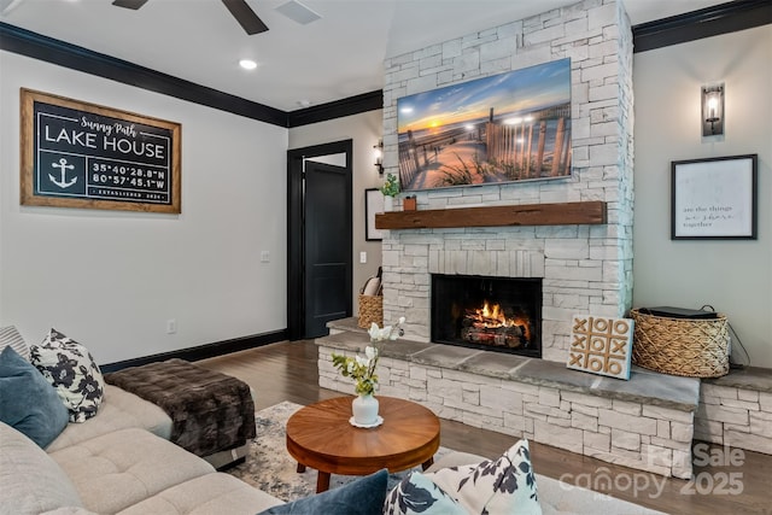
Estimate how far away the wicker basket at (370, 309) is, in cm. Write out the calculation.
Opposite edges: (366, 294), (366, 329)
True size ≈ 33.6 cm
Size in pixels = 329 - 294 = 35 px
Focal length ≈ 440 px
Depth = focal length × true size / size in pixels = 440 × 33.6 / 35 = 422.4 cm
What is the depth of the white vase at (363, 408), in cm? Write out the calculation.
Opposite edges: (365, 394), (365, 427)
True size ≈ 15.2 cm
Size in pixels = 427 - 394 = 33 px
Depth = focal length × true size / size in pixels = 440 × 15.2 / 33 = 202.7 cm
